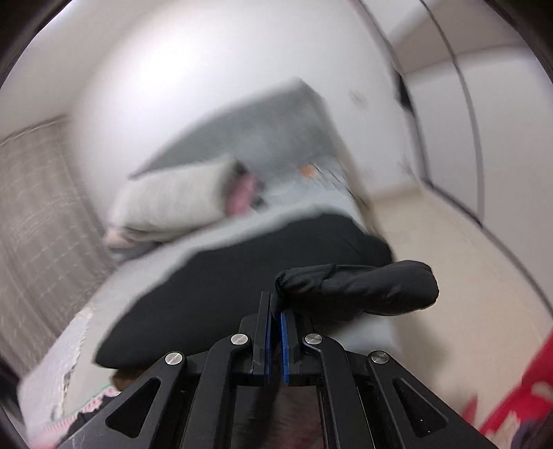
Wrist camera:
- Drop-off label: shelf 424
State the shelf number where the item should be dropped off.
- The item should go to shelf 424.
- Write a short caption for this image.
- Robot gripper in a bedroom
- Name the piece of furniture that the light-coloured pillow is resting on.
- The bed
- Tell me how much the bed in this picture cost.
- Can't tell from the photo.
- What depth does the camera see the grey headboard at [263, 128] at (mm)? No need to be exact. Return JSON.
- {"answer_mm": 1176}
